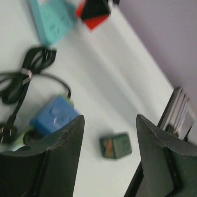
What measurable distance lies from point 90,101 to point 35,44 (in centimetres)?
19.1

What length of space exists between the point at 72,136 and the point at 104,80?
38.2 cm

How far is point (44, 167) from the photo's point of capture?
0.064 metres

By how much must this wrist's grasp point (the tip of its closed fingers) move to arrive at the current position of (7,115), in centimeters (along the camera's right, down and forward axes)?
(-18.6, 1.4, 17.6)

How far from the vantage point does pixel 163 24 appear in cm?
58.6

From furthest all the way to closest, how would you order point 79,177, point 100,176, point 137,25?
point 137,25, point 100,176, point 79,177

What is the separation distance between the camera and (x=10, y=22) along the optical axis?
1.217 feet

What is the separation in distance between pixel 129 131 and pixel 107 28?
34.9 centimetres

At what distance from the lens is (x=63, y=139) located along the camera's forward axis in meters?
0.090

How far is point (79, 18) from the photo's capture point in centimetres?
47.9

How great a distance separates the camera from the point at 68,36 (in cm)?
44.7

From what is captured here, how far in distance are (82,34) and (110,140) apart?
313 millimetres

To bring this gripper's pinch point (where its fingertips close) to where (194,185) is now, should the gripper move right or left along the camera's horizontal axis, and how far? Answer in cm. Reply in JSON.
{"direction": "right", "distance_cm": 2.1}

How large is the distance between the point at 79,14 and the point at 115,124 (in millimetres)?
302

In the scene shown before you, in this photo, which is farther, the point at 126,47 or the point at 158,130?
the point at 126,47

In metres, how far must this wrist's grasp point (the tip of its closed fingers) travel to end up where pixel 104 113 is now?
0.303

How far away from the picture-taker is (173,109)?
2.109ft

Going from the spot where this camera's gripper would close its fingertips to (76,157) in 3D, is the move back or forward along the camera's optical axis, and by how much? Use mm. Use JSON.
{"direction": "back", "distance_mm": 33}

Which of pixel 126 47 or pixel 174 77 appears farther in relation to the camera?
pixel 174 77

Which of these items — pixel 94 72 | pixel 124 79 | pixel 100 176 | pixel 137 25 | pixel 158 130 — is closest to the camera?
pixel 158 130

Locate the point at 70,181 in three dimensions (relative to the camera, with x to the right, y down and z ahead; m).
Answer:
(-0.017, 0.052, 0.102)

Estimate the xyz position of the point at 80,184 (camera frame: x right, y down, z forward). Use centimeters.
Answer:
(-4.1, 19.7, 36.8)

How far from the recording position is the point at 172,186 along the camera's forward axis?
0.064 meters

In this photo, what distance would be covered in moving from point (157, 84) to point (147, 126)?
21.98 inches

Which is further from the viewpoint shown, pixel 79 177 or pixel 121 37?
pixel 121 37

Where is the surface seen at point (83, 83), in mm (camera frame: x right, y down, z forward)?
(-40, -41, 437)

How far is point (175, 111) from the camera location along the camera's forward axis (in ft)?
2.122
